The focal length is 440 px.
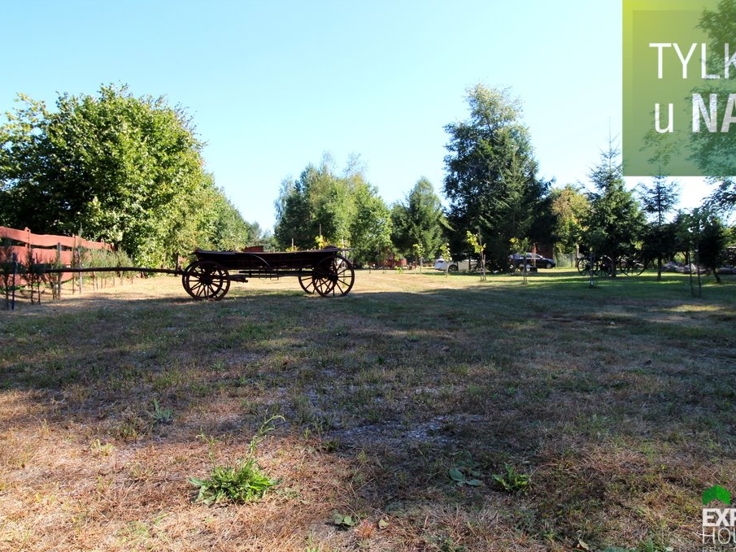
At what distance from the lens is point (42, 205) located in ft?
67.1

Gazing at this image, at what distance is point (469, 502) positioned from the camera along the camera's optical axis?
2008 mm

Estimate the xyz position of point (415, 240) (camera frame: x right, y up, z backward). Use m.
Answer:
(5.39, 3.98, -48.68)

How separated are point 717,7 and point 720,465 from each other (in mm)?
24981

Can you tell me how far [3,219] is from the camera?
20604mm

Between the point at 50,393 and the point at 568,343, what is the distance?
5551 millimetres

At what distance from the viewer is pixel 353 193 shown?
53.1m

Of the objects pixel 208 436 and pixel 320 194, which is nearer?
pixel 208 436

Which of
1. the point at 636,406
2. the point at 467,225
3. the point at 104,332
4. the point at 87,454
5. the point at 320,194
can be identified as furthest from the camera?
the point at 320,194

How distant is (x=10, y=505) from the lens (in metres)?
2.06

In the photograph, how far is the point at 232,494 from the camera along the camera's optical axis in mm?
2090

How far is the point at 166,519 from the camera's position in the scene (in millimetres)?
1942

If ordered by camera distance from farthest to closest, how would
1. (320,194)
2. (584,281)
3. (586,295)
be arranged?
1. (320,194)
2. (584,281)
3. (586,295)

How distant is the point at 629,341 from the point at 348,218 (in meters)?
44.0

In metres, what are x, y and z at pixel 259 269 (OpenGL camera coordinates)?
(-2.60, 0.16, -10.70)

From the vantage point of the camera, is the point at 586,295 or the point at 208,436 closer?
the point at 208,436

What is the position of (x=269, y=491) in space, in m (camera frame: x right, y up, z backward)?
(-0.47, -1.04, -2.14)

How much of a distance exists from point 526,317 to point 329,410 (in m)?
5.97

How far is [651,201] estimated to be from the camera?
79.8ft

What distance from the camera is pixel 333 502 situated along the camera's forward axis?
80.8 inches

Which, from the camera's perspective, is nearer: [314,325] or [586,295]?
[314,325]

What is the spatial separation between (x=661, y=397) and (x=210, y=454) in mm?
3332

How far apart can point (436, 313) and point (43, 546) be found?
7.25m
